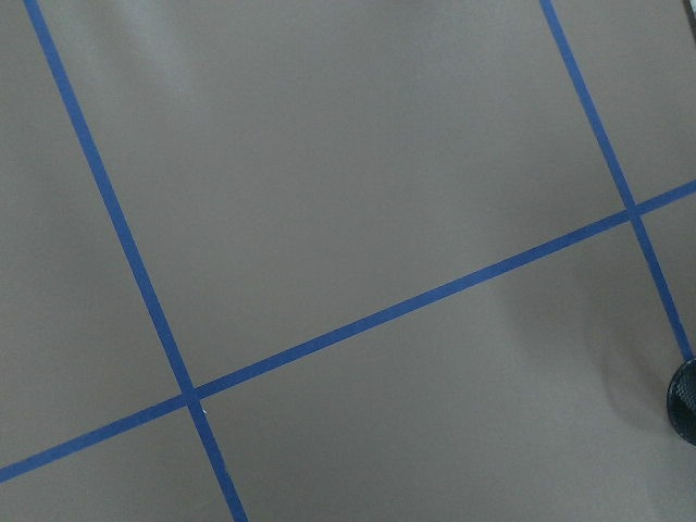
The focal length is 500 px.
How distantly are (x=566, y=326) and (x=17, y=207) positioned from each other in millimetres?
452

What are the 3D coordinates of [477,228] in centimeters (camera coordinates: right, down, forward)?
(10.9, -2.9, 42.2)

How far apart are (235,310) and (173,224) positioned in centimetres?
8.4

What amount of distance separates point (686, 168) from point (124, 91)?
47.8cm

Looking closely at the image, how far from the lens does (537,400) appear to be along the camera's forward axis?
0.42m

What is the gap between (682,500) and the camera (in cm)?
43.3

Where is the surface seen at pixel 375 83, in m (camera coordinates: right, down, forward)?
(0.023, -0.149, 0.417)

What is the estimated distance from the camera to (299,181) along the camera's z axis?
409 millimetres

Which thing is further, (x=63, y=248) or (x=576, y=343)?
(x=576, y=343)

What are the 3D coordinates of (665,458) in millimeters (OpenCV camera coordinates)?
(273, 168, 432)

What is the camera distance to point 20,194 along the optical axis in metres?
0.39

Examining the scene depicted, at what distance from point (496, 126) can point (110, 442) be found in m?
0.40

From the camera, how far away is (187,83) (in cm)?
40.3

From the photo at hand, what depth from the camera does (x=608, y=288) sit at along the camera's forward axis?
16.98 inches

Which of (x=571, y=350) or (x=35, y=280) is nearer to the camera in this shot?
(x=35, y=280)

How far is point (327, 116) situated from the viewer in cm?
41.3

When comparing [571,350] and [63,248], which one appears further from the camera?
[571,350]

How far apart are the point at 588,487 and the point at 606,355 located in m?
0.11

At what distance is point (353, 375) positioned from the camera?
0.41 meters

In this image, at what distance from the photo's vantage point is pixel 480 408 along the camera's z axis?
419 mm

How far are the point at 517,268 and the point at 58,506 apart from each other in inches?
16.17
